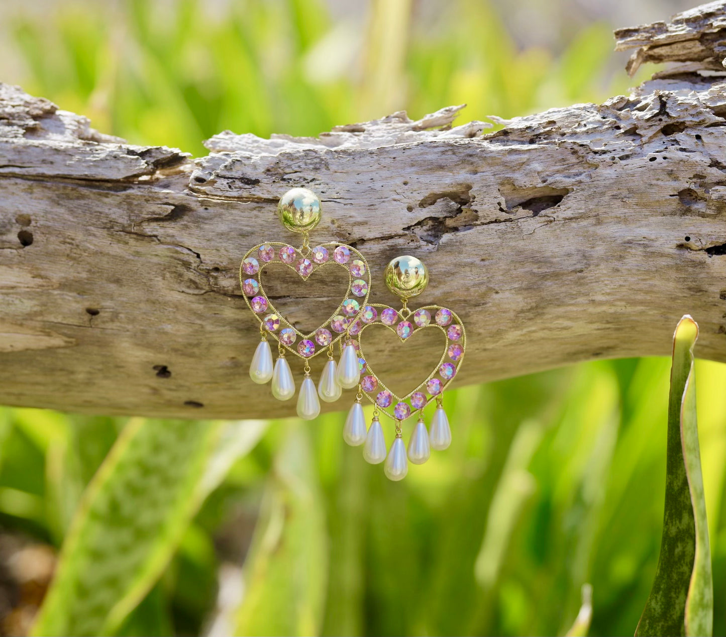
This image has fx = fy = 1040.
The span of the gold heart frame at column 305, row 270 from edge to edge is 0.04 meters.
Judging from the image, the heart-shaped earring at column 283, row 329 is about 0.07 meters long.
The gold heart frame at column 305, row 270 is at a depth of 0.33 meters.
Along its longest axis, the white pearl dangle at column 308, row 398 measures 0.02 meters.
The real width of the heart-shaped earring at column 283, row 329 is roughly 0.04 meters.
